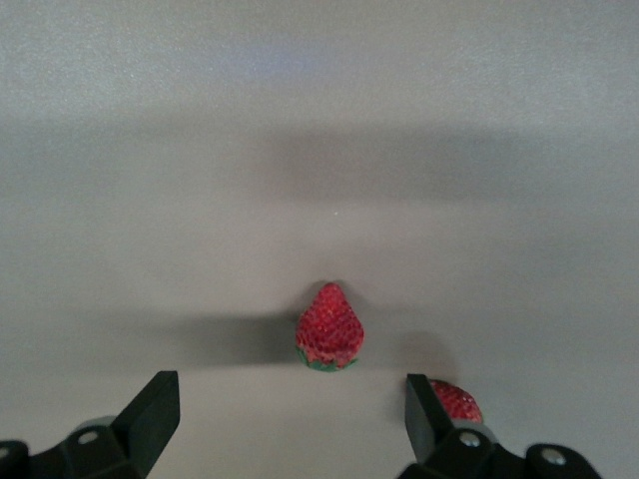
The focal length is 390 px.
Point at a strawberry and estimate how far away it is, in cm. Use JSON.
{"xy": [329, 334], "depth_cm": 16.8}
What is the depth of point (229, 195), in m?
0.168
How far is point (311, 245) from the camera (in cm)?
17.8
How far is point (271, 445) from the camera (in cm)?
21.2
